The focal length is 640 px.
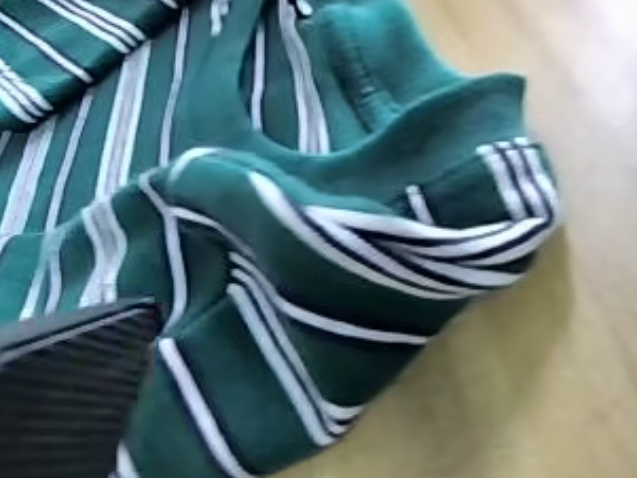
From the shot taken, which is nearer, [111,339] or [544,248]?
[111,339]

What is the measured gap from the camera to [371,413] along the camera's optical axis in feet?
0.372

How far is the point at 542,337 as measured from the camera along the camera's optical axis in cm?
10.4

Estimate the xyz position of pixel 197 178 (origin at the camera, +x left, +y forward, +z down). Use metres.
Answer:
(0.020, 0.114, -0.010)

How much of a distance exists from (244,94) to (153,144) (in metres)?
0.034

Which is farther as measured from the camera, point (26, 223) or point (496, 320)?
point (26, 223)

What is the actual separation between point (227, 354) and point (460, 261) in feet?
0.151

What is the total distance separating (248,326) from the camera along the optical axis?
118mm

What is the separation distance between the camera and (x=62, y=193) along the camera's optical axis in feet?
0.668

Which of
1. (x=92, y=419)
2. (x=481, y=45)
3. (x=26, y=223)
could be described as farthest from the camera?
(x=26, y=223)

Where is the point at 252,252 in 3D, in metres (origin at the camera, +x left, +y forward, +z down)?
(0.010, 0.107, 0.002)

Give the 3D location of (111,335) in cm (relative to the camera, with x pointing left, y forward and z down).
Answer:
(2.5, 8.6, 1.2)

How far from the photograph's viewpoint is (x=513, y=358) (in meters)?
0.105

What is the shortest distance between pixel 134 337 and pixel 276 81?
0.104 metres

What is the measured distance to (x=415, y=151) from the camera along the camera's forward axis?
12.3cm

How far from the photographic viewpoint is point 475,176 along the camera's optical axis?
10.7 centimetres

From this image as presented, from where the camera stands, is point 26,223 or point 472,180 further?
point 26,223

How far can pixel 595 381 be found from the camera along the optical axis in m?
0.095

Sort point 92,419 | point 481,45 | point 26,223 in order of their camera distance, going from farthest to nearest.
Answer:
point 26,223
point 481,45
point 92,419

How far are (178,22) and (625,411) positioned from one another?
0.203 m

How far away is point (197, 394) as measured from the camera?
0.118 meters
